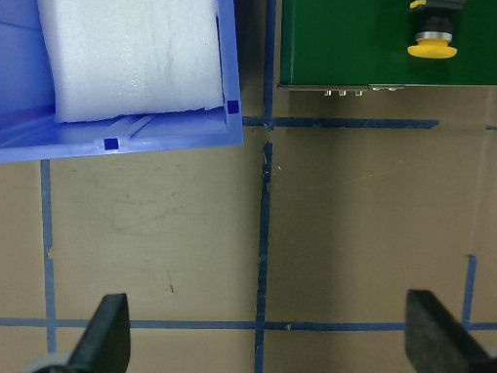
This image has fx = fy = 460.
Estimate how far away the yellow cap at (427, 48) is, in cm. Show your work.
True size ≈ 4.0 cm
Edges: (407, 48), (455, 48)
Size in pixels = 455 - 407 = 48 px
Depth = focal length · true size / size in pixels = 460 · 4.0 / 48 = 38.3 cm
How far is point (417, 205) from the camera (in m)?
0.511
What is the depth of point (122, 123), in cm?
41.7
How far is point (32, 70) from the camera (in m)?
0.423
